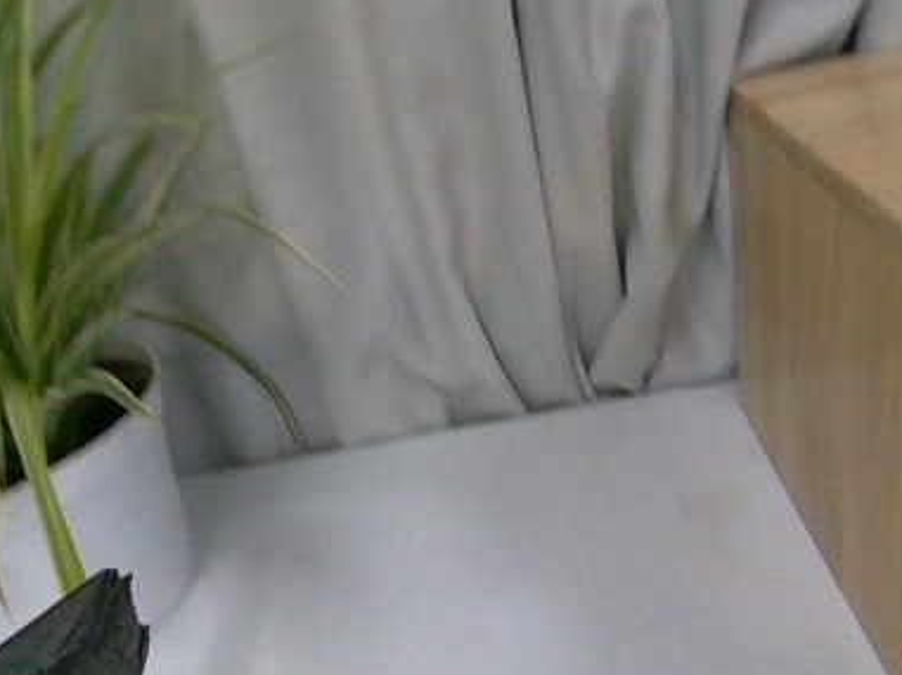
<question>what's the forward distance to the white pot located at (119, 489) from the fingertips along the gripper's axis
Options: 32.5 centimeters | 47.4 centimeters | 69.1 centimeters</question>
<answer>32.5 centimeters</answer>
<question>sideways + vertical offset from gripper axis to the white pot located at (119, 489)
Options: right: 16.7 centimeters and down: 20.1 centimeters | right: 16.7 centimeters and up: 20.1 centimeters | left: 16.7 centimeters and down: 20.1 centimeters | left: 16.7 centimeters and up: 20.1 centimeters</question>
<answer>left: 16.7 centimeters and down: 20.1 centimeters</answer>
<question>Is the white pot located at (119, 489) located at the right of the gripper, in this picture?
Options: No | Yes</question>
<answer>No</answer>
